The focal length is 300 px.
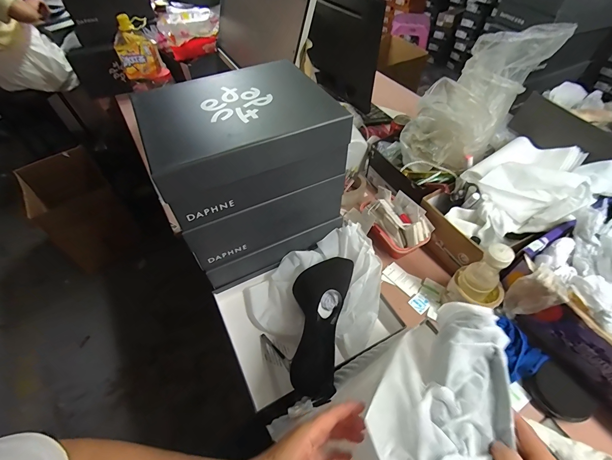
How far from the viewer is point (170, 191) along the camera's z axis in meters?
0.406

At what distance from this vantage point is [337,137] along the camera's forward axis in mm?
473

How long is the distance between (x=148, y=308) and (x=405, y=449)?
1347 mm

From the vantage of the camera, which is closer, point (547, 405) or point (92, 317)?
point (547, 405)

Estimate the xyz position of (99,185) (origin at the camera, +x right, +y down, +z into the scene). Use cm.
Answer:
(-95.2, -20.3, 138.1)

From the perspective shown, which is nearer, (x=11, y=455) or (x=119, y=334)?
(x=11, y=455)

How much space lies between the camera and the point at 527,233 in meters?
0.588

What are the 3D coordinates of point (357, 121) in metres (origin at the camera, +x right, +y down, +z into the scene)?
(0.163, -0.341, 0.943)

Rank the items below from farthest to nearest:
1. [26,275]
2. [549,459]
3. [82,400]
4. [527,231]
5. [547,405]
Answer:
[26,275], [82,400], [527,231], [547,405], [549,459]

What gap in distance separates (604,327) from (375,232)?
1.322 feet

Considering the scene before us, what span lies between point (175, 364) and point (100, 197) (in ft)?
2.740

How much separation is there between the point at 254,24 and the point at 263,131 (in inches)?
40.13

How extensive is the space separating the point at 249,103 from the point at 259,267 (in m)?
0.320

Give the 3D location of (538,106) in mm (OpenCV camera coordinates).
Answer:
(558, -296, 718)

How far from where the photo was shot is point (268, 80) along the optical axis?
545 mm

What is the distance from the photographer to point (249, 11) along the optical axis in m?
1.147

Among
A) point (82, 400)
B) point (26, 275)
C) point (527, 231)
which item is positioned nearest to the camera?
point (527, 231)

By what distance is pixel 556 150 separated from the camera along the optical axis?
674 millimetres

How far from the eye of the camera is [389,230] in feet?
2.222

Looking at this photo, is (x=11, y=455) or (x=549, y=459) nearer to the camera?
(x=11, y=455)

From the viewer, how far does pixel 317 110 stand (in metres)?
0.572

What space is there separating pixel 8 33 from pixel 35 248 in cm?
95.7

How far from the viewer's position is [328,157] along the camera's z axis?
1.625ft
